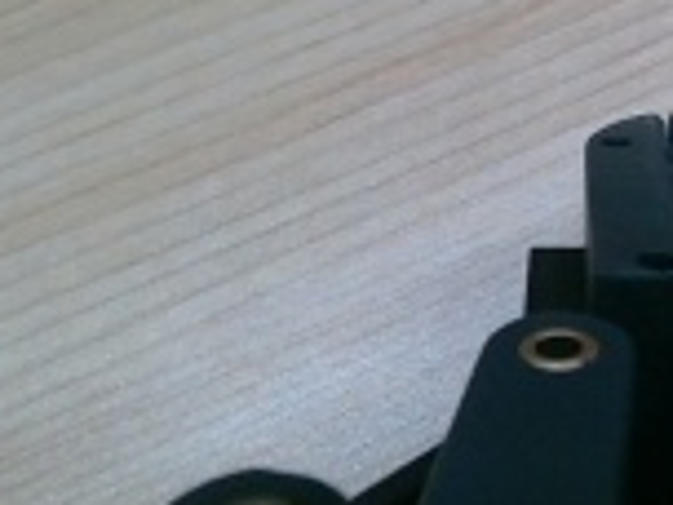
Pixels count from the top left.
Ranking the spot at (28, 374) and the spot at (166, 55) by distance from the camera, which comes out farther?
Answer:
The spot at (166, 55), it's more distant.
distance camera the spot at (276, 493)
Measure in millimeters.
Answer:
That's 67 mm.
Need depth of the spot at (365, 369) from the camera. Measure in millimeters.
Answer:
128 mm from the camera.
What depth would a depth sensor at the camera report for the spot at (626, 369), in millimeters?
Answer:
The spot at (626, 369) sits about 69 mm away.
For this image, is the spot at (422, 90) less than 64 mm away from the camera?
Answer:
No
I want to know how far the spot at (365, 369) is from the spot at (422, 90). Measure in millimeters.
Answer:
Roughly 45 mm in a straight line.
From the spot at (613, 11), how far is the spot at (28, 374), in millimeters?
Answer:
Around 98 mm, point to point.
